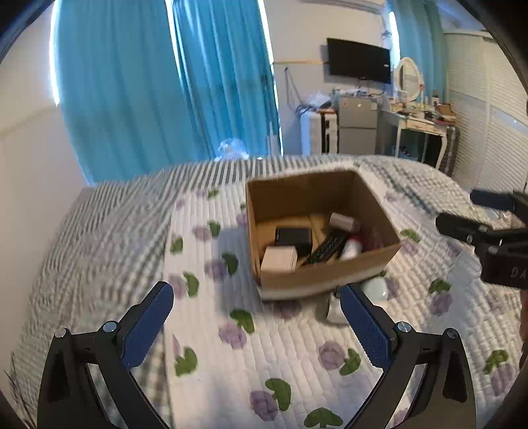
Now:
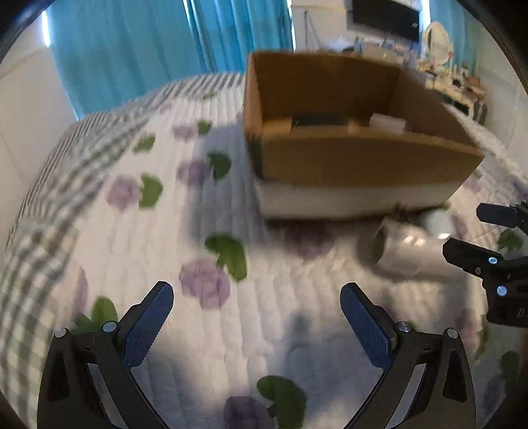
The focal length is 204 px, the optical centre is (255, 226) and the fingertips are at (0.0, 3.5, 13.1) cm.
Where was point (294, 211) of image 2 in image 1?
[278, 297]
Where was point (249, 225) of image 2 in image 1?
[253, 303]
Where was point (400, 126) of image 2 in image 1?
[350, 223]
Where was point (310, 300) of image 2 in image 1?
[290, 341]
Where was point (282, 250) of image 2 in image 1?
[273, 316]
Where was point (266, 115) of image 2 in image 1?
[258, 220]
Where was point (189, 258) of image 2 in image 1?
[222, 323]
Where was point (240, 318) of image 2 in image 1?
[253, 352]
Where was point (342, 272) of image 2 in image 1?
[307, 325]
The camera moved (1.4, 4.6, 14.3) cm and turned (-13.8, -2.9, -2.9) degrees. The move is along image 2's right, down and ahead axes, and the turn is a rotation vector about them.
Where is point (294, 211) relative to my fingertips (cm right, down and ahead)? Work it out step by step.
In image 1: (278, 297)
Lens distortion: too large to triangulate
Estimated depth: about 15.1 cm
Right of the camera = (x - centre x) * depth / focal length = (294 - 255) * 15.1 / 204 = 2.9 cm
Down from the camera = (y - centre y) * depth / focal length = (211 - 226) * 15.1 / 204 = -1.1 cm
From the fingertips = (right, down, depth) - fingertips = (2.9, -1.1, 15.1) - (0.0, 3.5, 13.1) = (2.9, -4.6, 2.0) cm
Between the fingers? no
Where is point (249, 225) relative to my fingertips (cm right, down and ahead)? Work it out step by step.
In image 1: (253, 303)
Lens distortion: too large to triangulate
Estimated depth: about 18.5 cm
Right of the camera = (x - centre x) * depth / focal length = (249 - 255) * 18.5 / 204 = -0.5 cm
Down from the camera = (y - centre y) * depth / focal length = (225 - 226) * 18.5 / 204 = -0.1 cm
From the fingertips = (right, down, depth) - fingertips = (-0.5, -0.1, 18.5) - (0.0, 3.5, 13.1) = (-0.5, -3.6, 5.4) cm
Between the fingers? no
